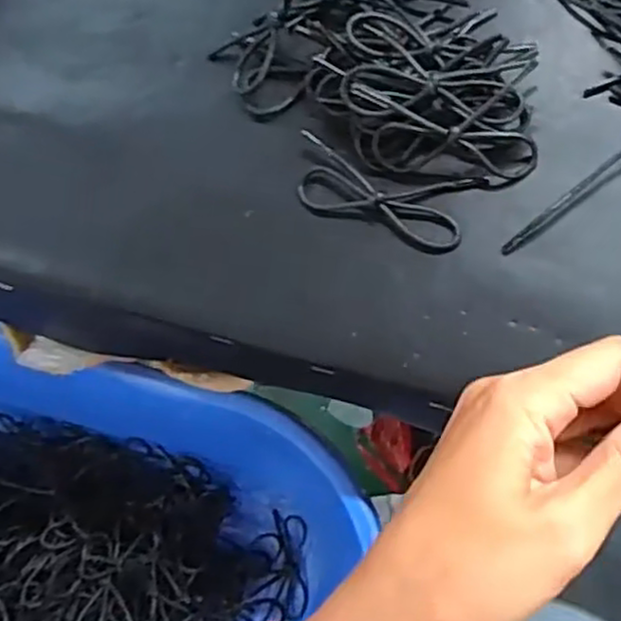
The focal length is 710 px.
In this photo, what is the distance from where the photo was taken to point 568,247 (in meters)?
0.277

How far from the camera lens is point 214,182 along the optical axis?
0.336 metres

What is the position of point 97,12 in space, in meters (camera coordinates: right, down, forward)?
(-0.096, -0.143, 0.361)

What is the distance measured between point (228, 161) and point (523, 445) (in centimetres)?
19.6

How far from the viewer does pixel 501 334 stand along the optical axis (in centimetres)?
28.1

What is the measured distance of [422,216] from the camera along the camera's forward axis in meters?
0.298

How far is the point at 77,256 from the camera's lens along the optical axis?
14.03 inches

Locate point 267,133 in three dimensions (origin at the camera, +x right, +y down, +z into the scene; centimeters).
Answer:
(-1.6, -8.1, 33.0)

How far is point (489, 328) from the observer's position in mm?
283

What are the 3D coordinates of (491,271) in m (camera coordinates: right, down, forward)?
(0.077, -0.017, 0.286)

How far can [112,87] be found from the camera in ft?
1.170

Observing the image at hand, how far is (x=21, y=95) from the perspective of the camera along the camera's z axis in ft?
1.205

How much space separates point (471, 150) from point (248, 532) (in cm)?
38.3

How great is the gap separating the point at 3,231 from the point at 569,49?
0.894ft

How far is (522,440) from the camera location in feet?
0.666

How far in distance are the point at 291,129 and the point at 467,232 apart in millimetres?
95
